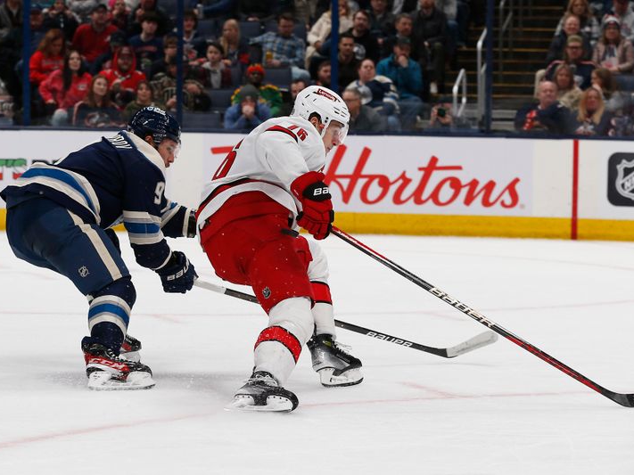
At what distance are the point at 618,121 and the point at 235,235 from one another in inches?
430

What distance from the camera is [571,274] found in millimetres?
14629

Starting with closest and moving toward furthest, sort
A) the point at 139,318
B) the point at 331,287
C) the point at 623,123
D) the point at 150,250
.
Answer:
1. the point at 150,250
2. the point at 139,318
3. the point at 331,287
4. the point at 623,123

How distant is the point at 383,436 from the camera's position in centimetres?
666

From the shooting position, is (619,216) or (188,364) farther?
(619,216)

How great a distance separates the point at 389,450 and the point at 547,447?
44 centimetres

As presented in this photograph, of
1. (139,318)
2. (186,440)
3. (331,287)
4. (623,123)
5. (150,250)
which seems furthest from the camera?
(623,123)

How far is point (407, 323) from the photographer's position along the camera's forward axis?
431 inches

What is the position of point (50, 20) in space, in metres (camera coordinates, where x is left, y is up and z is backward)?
(2.15, 1.75, -19.41)

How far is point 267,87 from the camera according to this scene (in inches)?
758

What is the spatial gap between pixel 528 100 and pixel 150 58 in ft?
10.2

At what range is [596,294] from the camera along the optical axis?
13048mm

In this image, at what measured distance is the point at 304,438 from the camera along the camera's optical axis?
21.5 ft

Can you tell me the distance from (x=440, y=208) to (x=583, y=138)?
1239 millimetres

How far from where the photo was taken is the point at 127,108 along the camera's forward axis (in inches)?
754

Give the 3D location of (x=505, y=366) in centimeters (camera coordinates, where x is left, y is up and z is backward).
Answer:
(-70, -48, -900)

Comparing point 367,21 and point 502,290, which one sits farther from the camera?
point 367,21

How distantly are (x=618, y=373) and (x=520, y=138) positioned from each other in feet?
32.5

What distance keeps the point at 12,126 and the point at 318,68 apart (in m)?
2.47

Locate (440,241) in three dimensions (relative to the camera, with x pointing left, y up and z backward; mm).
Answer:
(-936, -27, -18159)

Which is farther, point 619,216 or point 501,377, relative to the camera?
point 619,216

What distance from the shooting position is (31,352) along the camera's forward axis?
926cm

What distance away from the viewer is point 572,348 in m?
9.73
